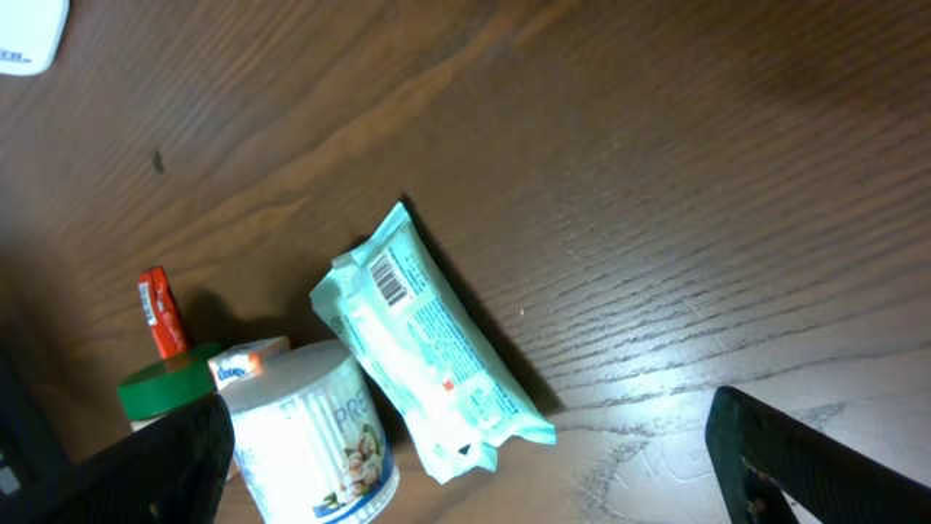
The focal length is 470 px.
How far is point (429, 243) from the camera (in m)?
0.237
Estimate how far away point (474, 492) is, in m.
0.271
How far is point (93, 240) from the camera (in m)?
0.383
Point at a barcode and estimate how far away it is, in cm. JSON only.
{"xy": [393, 290], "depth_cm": 23.1}
